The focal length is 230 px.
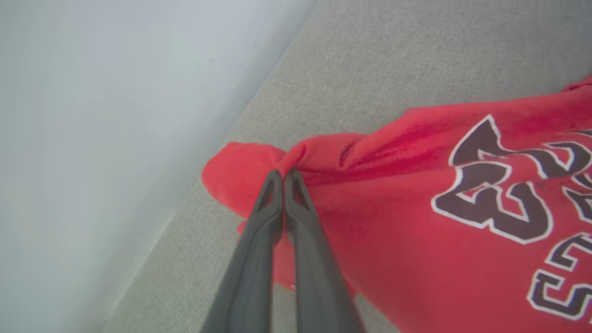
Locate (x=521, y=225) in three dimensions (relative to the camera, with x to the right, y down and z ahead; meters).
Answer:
(0.155, 0.045, 0.146)

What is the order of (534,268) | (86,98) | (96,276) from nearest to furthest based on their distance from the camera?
(534,268), (86,98), (96,276)

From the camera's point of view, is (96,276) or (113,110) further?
(96,276)

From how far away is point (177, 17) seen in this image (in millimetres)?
293

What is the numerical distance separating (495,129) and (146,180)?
44.0cm

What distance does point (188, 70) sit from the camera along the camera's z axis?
0.339 meters

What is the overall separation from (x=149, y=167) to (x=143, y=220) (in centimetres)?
10.6

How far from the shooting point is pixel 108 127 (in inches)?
11.19

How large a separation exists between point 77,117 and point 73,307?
13.03 inches

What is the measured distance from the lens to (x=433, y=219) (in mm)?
162

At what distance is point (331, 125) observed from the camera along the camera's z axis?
228 mm

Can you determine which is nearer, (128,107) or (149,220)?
(128,107)

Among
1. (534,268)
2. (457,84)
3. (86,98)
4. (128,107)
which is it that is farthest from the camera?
(128,107)

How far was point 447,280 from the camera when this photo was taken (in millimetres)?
154

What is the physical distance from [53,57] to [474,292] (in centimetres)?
42.1

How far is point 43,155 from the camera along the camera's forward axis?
24.0 cm

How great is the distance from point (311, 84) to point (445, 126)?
0.144m

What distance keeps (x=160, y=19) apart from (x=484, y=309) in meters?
0.431

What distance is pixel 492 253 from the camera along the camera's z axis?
0.149m

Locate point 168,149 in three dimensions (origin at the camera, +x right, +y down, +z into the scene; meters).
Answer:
(-0.208, -0.017, 0.369)

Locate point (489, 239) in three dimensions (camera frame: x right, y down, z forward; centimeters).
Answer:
(13.5, 5.5, 15.1)

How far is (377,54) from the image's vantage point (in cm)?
24.3
